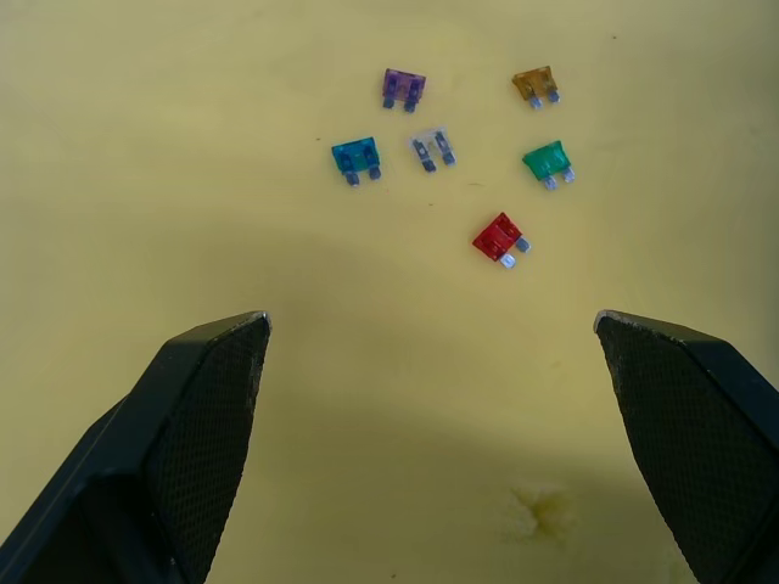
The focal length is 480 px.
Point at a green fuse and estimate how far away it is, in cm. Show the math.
Pixel: (548, 161)
Opposite edges: (540, 148), (557, 185)
Span in the image = √((557 − 540)² + (185 − 148)²) = 41 px
Physical span ≈ 1.8 cm
Depth = focal length × physical span / span in the image = 480 × 1.8 / 41 = 21.1 cm
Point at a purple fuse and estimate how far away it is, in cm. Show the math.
Pixel: (402, 85)
Opposite edges: (384, 87), (422, 95)
Span in the image = √((422 − 384)² + (95 − 87)²) = 39 px
Physical span ≈ 1.8 cm
Depth = focal length × physical span / span in the image = 480 × 1.8 / 39 = 22.2 cm
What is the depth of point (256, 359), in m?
0.096
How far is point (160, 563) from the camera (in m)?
0.061
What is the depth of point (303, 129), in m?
0.217
